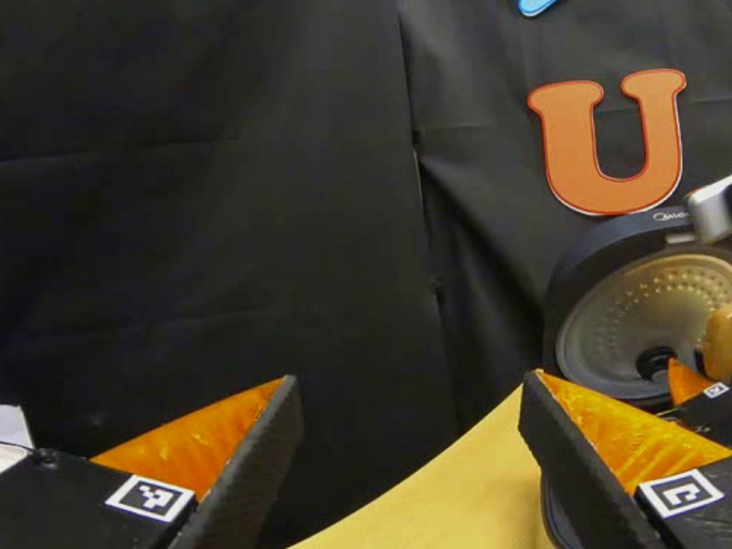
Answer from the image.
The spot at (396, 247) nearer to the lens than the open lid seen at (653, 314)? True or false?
false
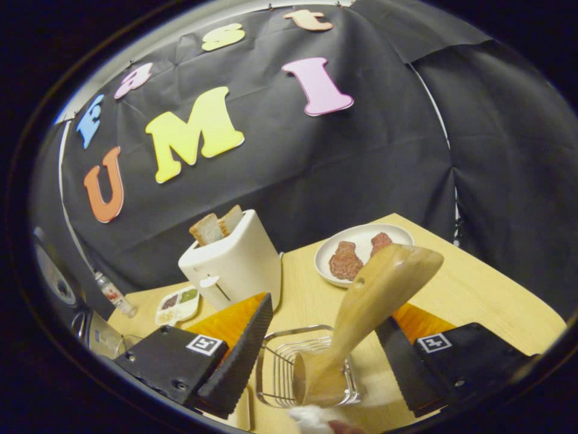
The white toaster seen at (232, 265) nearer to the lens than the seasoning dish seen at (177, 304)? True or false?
true
